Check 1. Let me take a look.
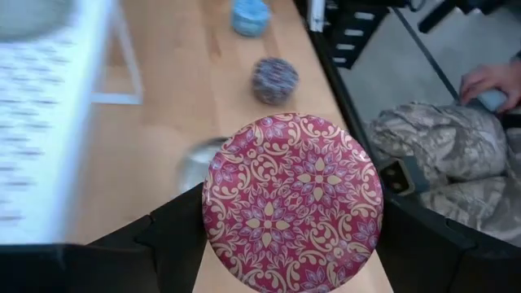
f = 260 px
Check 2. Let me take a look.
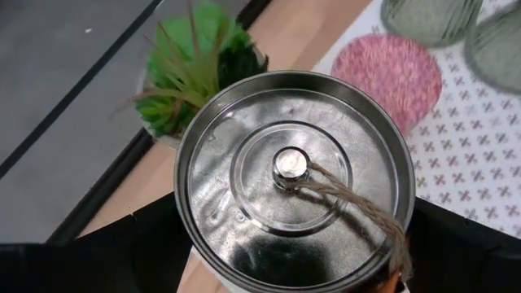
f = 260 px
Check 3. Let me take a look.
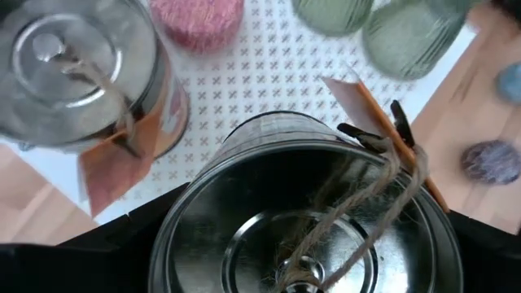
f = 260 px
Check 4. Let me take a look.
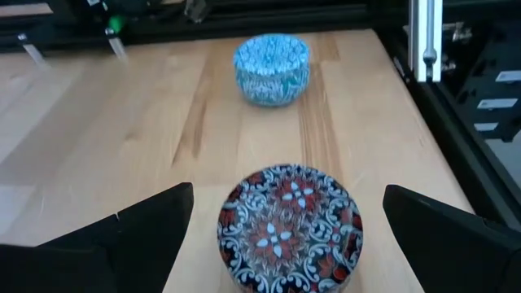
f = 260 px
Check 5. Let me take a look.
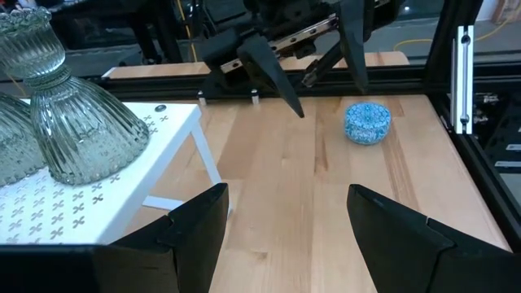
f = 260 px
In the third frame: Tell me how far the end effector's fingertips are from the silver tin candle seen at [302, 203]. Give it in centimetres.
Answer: 3.4 centimetres
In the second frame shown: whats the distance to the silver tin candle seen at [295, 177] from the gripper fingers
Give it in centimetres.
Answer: 3.0 centimetres
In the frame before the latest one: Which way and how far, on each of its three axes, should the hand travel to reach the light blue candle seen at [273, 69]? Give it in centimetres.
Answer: 0.3 centimetres to the left, 4.5 centimetres up, 11.1 centimetres forward
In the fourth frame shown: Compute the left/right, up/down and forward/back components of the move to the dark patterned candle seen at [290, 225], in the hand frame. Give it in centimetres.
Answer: 0.1 centimetres to the right, 1.1 centimetres down, 0.6 centimetres back
